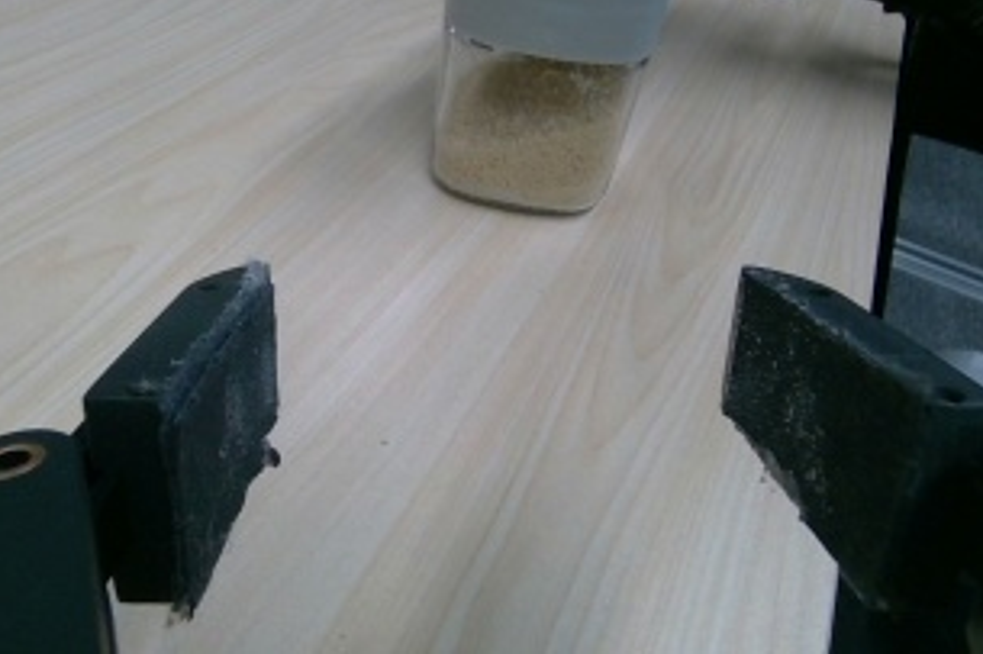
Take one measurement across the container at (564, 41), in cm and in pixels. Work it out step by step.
Actual size ≈ 6.9 cm
Edges: (447, 30), (652, 50)
Size in the image = √((652 − 447)² + (50 − 30)²) = 206 px
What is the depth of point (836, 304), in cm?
8.6
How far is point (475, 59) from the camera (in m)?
0.239
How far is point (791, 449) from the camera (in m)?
0.086
